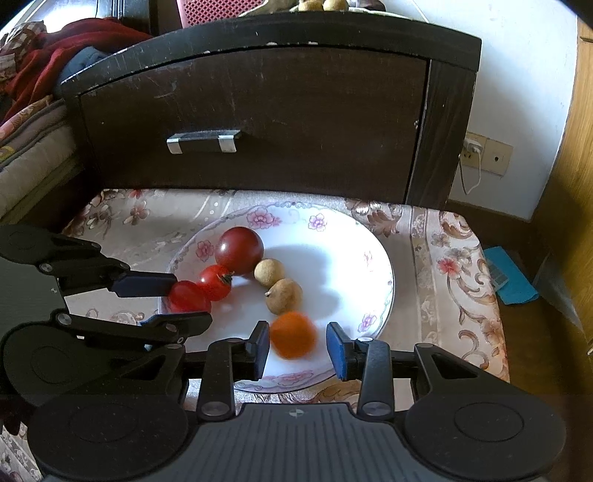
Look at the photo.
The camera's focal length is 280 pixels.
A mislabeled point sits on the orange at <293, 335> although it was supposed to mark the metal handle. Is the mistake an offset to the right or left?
right
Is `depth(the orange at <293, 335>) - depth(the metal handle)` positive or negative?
negative
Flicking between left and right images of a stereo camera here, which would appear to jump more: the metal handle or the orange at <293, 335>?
the orange
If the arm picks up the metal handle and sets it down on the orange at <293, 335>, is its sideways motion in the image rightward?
yes
